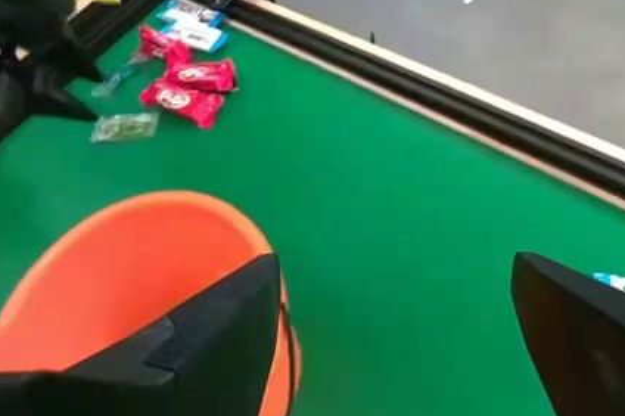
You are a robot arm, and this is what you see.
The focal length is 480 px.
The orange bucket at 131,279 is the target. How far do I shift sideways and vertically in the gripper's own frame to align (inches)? 6.4in left, then 4.3in down
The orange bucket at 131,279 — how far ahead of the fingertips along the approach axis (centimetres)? Approximately 18.0cm
